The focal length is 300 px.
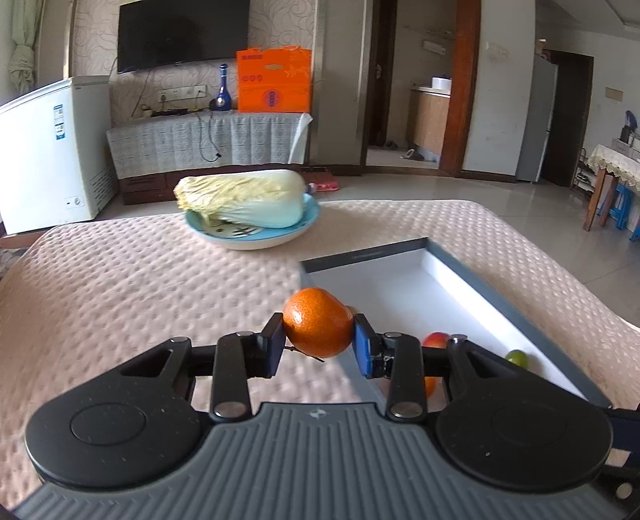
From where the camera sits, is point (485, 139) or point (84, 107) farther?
point (485, 139)

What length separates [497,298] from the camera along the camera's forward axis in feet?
0.87

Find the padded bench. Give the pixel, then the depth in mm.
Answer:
(119, 288), 305 mm

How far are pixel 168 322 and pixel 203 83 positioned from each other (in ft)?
6.41

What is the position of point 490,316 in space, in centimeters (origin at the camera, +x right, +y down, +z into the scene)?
(18.3, 7.0, 27.7)

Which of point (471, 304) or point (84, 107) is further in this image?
point (84, 107)

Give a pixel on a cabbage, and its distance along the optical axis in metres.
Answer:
[244, 197], 0.399 metres

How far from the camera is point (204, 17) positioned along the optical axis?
1.37m

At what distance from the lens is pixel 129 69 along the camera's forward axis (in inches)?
55.82

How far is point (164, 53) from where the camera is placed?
1.44 meters

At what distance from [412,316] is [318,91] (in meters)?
1.96

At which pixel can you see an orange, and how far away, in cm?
[317,322], 13.2 cm

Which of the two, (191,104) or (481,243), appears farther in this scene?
(191,104)

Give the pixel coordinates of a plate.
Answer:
(256, 236)

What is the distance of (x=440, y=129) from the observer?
2.72 metres

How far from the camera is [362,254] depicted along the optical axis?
33.3 cm

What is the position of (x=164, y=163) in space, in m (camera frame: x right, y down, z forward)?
(-0.909, -0.517, 1.538)

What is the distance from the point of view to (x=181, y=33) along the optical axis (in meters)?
1.39

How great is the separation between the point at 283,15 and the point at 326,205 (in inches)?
72.43

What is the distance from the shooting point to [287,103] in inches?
60.24

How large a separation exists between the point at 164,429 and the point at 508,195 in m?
2.95
